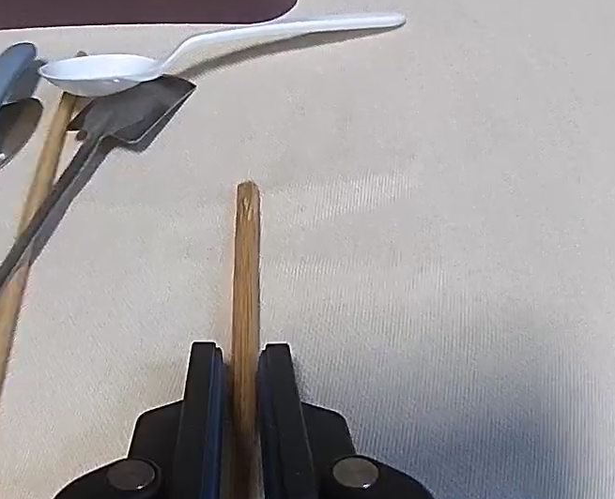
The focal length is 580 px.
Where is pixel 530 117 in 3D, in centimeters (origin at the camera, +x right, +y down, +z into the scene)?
(7.2, -4.1, 17.2)

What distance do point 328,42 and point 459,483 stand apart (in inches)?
6.09

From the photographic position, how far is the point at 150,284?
0.15 metres

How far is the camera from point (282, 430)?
0.294 ft

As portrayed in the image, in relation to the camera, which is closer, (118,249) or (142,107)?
(118,249)

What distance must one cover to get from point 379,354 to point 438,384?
16 mm

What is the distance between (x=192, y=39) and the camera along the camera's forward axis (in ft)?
0.63

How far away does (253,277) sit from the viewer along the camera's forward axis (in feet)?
0.48

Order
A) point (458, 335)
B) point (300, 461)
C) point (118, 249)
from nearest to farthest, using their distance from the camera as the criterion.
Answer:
1. point (300, 461)
2. point (458, 335)
3. point (118, 249)

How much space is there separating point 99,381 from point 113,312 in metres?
0.02

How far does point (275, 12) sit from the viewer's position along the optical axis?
21.3cm

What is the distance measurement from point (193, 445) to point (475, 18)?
7.38 inches

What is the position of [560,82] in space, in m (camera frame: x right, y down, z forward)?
(0.089, -0.056, 0.180)

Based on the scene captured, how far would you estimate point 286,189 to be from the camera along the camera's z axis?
164 mm

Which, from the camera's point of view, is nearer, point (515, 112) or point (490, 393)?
point (490, 393)

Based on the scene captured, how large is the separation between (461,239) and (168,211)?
83mm

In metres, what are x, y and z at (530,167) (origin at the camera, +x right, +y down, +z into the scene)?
(0.066, -0.023, 0.161)

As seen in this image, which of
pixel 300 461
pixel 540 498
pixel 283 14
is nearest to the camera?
pixel 300 461

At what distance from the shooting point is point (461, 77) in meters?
0.18

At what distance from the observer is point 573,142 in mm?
165

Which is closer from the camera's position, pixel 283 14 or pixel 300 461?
pixel 300 461

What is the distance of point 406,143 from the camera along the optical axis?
0.560 ft

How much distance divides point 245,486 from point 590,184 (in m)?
0.12
